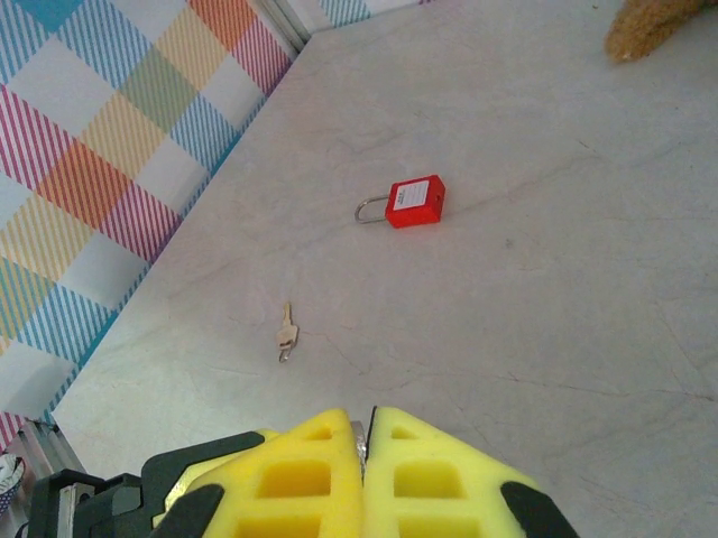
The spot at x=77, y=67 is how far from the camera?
approx. 56 cm
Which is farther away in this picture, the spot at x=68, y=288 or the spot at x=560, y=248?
the spot at x=68, y=288
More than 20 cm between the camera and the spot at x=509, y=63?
yep
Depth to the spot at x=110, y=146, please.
approx. 61 cm
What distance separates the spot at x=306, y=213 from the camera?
approx. 49 cm
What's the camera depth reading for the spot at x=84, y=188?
approx. 59 cm
